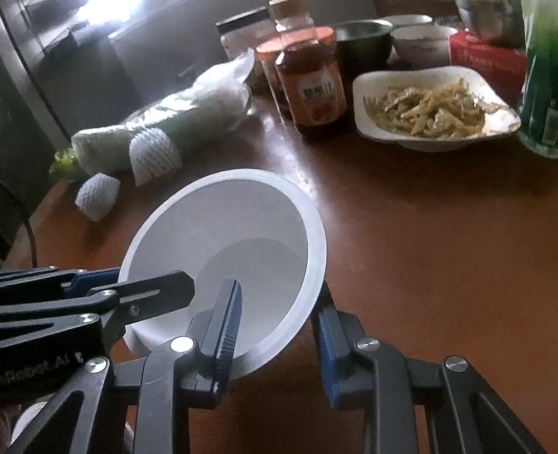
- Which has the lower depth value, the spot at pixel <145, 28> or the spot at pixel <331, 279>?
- The spot at pixel <331, 279>.
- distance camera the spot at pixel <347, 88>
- About 0.328 m.
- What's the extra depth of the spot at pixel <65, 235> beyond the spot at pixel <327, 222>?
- About 0.125 m.
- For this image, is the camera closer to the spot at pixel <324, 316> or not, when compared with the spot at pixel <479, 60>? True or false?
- True.
